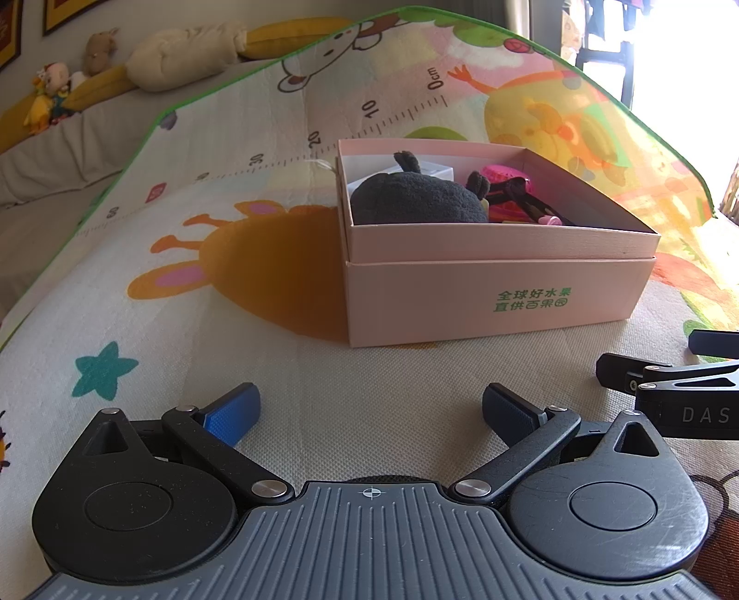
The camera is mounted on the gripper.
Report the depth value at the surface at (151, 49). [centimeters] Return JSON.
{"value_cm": 67.8}

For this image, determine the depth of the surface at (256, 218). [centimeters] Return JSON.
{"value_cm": 30.3}

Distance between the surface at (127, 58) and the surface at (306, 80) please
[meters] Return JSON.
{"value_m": 0.759}

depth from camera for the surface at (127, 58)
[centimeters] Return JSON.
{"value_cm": 66.3}

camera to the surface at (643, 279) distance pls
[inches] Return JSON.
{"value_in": 6.8}

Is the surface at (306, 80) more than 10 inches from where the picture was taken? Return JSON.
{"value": true}

